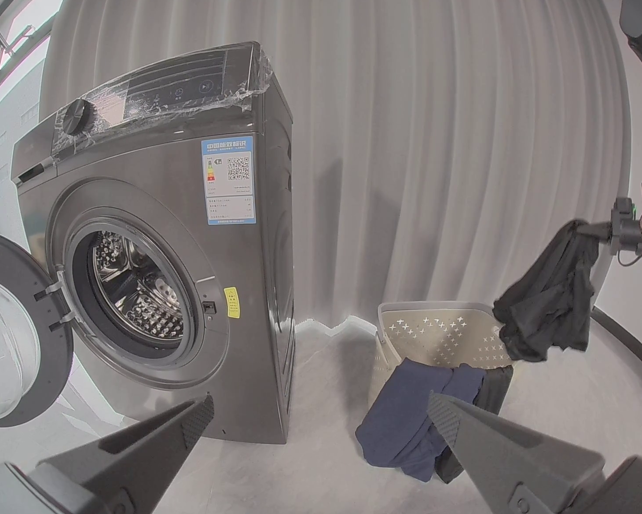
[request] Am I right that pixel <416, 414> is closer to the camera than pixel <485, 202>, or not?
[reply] Yes.
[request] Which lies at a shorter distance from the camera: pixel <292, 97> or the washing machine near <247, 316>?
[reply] The washing machine near <247, 316>.
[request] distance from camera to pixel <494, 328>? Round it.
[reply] Around 21 inches.
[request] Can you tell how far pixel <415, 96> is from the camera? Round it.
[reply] Around 26 inches.
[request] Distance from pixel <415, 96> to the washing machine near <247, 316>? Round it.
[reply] Around 33 inches.
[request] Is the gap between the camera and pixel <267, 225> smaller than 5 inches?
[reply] No.
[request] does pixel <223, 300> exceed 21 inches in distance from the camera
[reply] No.
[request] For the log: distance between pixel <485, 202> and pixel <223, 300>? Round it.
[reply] Around 39 inches.
